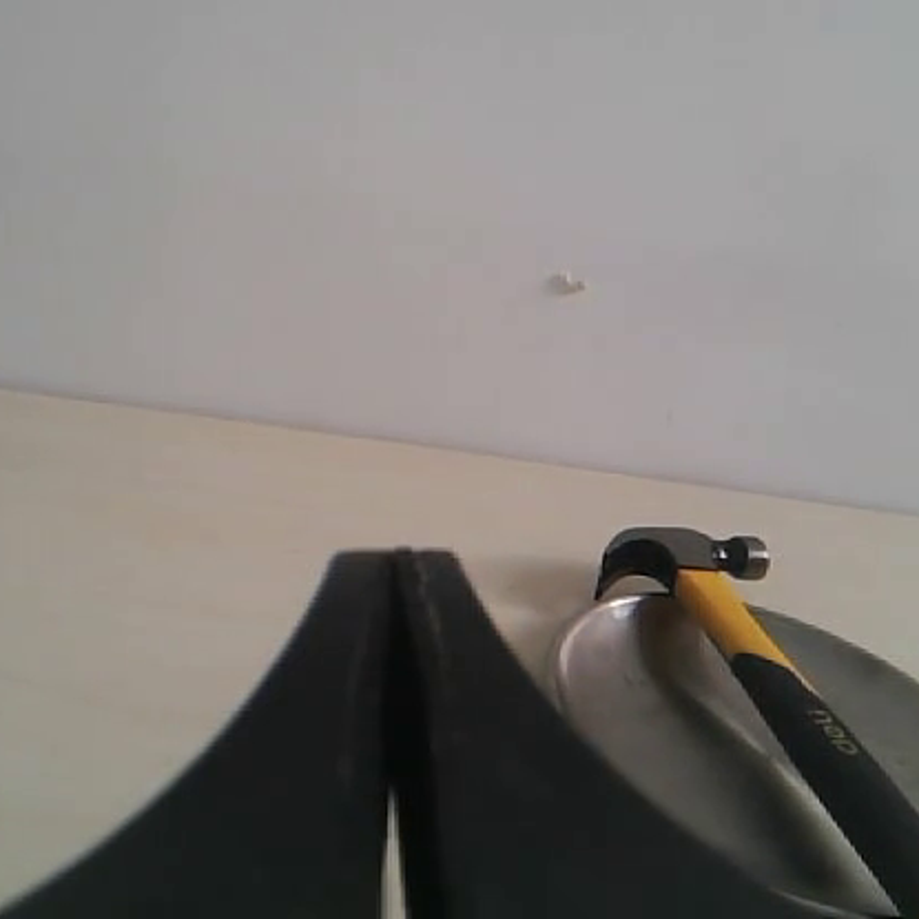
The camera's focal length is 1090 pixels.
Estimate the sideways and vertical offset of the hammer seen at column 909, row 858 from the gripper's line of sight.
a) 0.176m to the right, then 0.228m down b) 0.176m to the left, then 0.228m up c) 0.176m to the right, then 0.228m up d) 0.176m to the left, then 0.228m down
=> a
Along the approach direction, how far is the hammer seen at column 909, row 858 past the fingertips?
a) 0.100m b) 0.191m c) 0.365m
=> b
